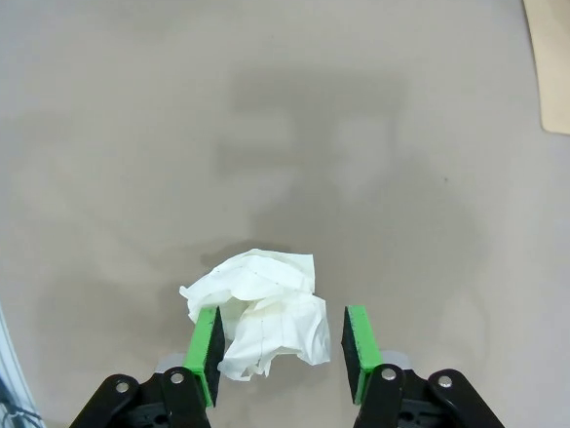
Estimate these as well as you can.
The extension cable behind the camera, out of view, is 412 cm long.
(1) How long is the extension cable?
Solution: 412 cm
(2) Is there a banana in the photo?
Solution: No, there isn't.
(3) How far back from the lens is point [444, 182], in inches? Leave out the unit.
Solution: 6.1
(4) Work out how far the tabletop located at [387, 132] is from the camera's viewpoint. (Unit: inches) Leave out the unit.
Solution: 6.1
(5) the depth at the crumpled paper located at [265, 322], in inches? Leave out the unit.
Solution: 4.9
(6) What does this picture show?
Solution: A gripper with green-edged black fingers is positioned around a crumpled white paper or tissue on a plain, light greyish surface.
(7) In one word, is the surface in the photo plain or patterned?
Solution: Plain
(8) What's the z-distance of point [415, 330] from the camera, in inches? Leave out the unit.
Solution: 6.5
